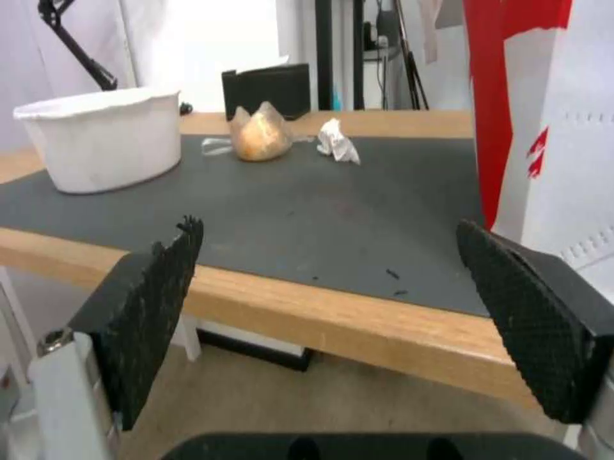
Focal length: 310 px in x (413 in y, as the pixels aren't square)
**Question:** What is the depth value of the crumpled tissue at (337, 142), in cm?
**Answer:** 48.2 cm

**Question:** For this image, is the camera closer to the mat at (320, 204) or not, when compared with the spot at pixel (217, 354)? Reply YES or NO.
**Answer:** YES

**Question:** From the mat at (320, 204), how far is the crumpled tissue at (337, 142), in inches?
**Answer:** 5.5 in

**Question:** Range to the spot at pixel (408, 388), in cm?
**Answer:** 115.5 cm

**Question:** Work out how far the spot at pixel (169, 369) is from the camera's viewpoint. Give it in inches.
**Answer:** 51.5 in

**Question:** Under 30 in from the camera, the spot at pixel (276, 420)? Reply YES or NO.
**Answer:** NO

